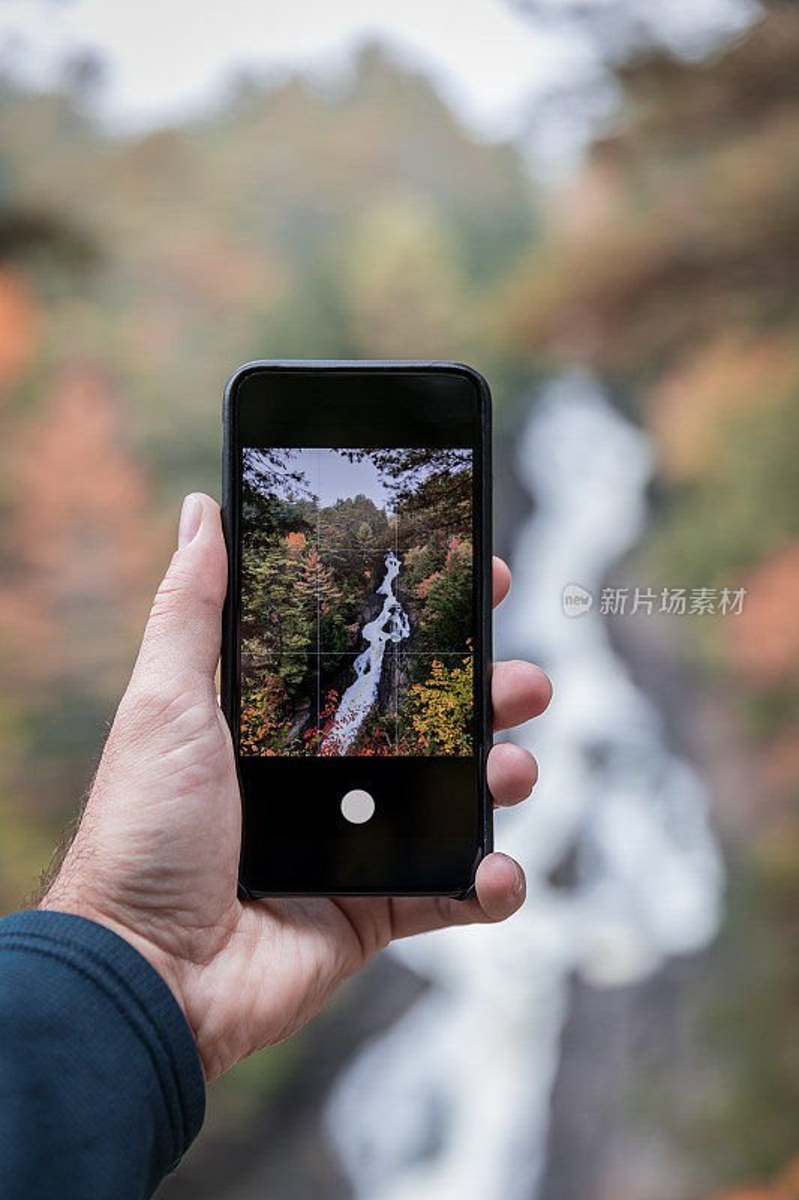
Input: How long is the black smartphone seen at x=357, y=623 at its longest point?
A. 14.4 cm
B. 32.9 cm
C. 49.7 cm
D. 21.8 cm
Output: A. 14.4 cm
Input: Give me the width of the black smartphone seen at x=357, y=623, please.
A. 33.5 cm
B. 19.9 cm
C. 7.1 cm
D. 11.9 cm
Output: C. 7.1 cm
